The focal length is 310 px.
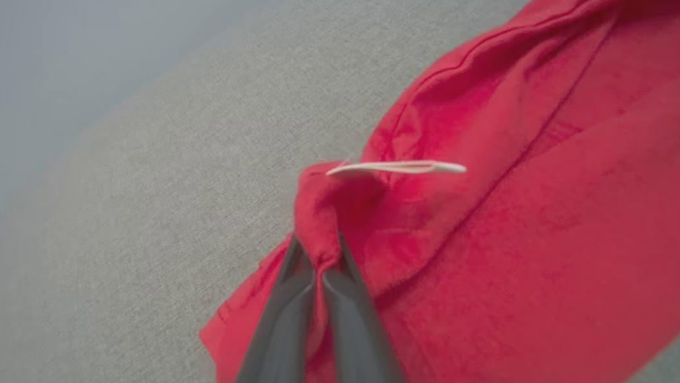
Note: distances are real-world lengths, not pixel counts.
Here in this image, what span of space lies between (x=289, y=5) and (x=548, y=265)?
288 mm

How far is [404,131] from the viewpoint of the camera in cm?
13.2

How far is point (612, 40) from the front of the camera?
0.14 meters

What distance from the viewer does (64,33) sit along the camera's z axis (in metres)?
0.46

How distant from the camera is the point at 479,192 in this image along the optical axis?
0.12 m

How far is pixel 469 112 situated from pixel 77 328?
23.3cm

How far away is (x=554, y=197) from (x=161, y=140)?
9.76 inches

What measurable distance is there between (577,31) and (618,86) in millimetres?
30

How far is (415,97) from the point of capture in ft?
0.43

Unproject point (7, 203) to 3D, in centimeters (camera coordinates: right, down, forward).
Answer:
(-33.1, 1.0, 28.2)

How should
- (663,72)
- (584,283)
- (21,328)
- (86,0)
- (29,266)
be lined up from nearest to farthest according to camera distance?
(584,283) → (663,72) → (21,328) → (29,266) → (86,0)

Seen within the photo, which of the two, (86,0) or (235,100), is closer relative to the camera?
(235,100)

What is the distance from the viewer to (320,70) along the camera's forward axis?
0.21m

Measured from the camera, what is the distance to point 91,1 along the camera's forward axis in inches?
17.84

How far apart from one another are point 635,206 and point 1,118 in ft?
2.48

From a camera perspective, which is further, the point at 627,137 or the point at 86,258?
the point at 86,258

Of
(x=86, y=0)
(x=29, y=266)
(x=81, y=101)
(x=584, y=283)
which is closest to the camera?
(x=584, y=283)

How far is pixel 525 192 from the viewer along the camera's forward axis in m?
0.12

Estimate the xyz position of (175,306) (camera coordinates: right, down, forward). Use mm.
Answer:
(-83, 58, 149)

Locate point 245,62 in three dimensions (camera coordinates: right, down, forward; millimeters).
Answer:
(-76, -103, 253)

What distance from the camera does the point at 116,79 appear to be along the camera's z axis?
52.8 centimetres

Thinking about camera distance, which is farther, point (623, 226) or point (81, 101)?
point (81, 101)

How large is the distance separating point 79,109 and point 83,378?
0.55 meters
